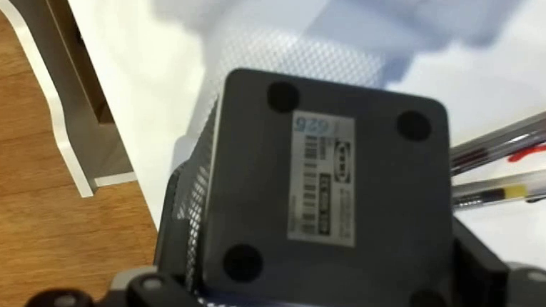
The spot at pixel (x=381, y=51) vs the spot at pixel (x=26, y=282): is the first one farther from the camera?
nope

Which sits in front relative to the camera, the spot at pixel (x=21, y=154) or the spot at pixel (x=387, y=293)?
the spot at pixel (x=387, y=293)

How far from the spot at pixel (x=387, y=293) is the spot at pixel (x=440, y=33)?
146 mm

